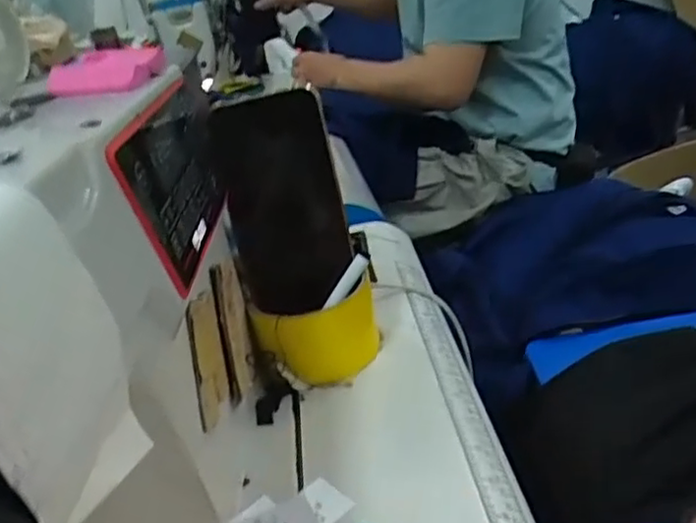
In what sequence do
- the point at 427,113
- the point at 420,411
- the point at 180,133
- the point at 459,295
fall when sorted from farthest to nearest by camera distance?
the point at 427,113 → the point at 459,295 → the point at 420,411 → the point at 180,133

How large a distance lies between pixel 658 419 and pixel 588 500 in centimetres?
10.8

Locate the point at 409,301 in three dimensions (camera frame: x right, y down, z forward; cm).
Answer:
(4.9, 3.2, 53.1)

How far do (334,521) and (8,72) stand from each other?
51.90 inches

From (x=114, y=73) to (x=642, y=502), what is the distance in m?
0.608

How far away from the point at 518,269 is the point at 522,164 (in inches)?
11.42

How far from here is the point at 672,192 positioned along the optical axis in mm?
1086

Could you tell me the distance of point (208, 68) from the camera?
3.967ft

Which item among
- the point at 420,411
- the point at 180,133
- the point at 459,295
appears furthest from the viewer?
the point at 459,295

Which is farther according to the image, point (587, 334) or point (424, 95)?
point (424, 95)

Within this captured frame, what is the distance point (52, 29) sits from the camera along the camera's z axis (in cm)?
146.8

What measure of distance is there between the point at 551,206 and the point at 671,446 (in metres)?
0.536

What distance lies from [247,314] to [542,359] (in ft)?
1.944

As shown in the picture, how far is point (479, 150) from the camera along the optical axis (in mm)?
1133

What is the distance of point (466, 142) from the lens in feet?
3.678

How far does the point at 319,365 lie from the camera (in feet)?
1.481

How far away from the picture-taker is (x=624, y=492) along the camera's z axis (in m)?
0.652

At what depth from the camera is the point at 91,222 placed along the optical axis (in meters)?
0.239

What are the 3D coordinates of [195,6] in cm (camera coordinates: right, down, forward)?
(-24.9, -41.6, 109.3)

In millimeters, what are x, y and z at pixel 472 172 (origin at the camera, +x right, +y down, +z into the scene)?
(213, -152, 1146)

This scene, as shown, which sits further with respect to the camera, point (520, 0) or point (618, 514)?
point (520, 0)

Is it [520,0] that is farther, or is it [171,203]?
[520,0]

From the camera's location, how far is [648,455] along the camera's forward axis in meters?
0.653
